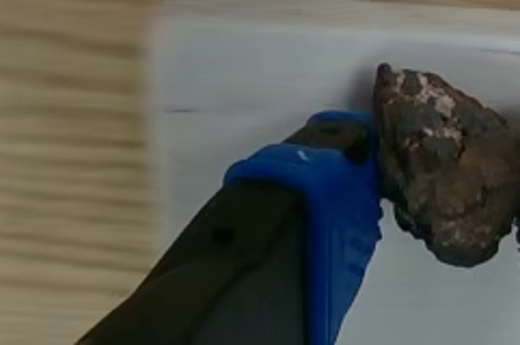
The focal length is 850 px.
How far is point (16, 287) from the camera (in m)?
0.142
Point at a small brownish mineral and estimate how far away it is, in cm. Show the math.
Pixel: (454, 164)
Opposite edges: (430, 250), (457, 88)
Apparent size = sqrt((457 - 430)^2 + (250 - 88)^2) = 164 px
Real size ≈ 2.5 cm
Depth = focal length * real size / apparent size = 850 * 2.5 / 164 = 13.0 cm
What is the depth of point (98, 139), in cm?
13.0
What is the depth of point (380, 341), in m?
0.133
